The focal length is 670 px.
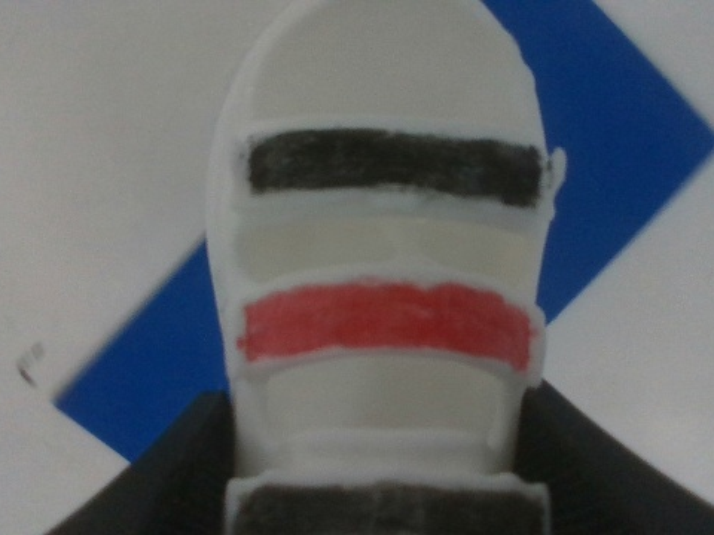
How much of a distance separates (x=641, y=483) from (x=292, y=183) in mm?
57

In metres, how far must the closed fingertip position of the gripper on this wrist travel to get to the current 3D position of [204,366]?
0.106

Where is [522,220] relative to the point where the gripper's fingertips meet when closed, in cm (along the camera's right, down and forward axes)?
(4.7, -4.5, 8.3)

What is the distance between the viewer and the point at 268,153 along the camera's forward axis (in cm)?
8.3

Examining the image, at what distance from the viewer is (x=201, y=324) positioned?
21.0 centimetres

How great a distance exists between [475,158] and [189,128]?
137 mm

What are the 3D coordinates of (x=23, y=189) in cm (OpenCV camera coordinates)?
(-9.8, -2.3, 19.8)

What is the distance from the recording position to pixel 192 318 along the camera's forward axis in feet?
0.687

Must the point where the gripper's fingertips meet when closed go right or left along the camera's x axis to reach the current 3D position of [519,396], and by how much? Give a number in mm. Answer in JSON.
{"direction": "right", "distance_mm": 24}

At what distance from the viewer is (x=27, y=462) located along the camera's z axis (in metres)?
0.215

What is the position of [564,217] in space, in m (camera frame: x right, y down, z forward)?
(0.066, -0.016, 0.214)

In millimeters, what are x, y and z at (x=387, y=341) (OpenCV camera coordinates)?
(4, 9, 80)

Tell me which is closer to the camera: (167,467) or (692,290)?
(167,467)

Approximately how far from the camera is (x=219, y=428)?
0.106 meters

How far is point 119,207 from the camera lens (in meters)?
0.202

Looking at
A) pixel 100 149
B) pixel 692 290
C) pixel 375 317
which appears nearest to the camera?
pixel 375 317

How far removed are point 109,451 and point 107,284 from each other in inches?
2.19

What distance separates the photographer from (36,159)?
0.646 feet

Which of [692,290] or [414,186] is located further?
[692,290]

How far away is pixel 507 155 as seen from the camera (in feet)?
0.283

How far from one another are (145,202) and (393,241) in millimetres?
138

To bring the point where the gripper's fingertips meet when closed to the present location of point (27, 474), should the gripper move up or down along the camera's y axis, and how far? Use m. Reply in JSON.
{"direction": "down", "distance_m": 0.035}

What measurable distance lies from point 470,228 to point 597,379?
0.162 meters

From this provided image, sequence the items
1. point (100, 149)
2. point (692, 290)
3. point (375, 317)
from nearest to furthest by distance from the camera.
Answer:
point (375, 317)
point (100, 149)
point (692, 290)

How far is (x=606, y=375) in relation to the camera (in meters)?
0.226

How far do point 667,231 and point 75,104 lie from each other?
186 millimetres
